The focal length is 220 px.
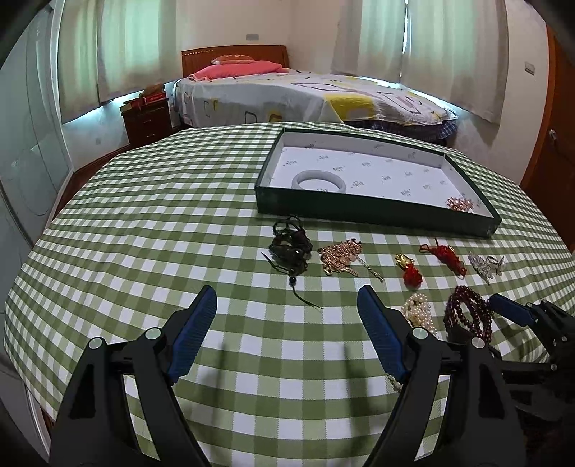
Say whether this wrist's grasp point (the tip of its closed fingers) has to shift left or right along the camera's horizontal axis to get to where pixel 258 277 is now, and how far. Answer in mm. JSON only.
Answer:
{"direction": "left", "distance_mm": 25}

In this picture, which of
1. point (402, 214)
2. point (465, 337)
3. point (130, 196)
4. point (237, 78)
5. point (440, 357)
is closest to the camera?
point (440, 357)

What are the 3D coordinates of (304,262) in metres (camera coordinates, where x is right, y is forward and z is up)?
(0.014, 0.191, -0.027)

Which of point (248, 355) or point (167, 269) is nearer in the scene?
point (248, 355)

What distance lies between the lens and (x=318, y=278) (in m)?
0.18

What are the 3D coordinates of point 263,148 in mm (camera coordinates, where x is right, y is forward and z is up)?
(-45, 383, 152)

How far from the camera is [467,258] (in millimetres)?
196

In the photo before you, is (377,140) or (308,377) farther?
(377,140)

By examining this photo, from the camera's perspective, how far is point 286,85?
0.67m

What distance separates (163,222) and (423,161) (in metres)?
0.45

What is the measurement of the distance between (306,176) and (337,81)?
1242 millimetres

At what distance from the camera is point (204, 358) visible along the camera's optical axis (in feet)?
0.42

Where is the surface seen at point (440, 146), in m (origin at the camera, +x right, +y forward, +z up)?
(0.503, 0.568, 0.284)

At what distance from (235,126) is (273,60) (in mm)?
2579

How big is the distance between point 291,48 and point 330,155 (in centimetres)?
286.3

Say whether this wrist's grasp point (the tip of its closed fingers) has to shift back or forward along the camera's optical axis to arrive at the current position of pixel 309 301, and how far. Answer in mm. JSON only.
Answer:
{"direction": "forward", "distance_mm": 36}

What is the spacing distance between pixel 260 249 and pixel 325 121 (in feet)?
1.69

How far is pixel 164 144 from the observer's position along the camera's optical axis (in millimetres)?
439

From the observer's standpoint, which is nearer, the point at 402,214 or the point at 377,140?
the point at 402,214

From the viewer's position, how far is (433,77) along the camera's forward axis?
43.63 inches

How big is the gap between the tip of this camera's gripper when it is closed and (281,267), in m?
0.06

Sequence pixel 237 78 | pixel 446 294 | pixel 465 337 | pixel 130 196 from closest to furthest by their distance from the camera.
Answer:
pixel 465 337 < pixel 446 294 < pixel 130 196 < pixel 237 78

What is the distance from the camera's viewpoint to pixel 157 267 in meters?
0.18

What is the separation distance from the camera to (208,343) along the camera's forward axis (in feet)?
0.45

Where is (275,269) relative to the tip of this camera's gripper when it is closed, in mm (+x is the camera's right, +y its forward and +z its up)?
(-11, 60, 3)

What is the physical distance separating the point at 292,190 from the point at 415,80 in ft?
6.18

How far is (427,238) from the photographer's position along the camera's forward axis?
220 mm
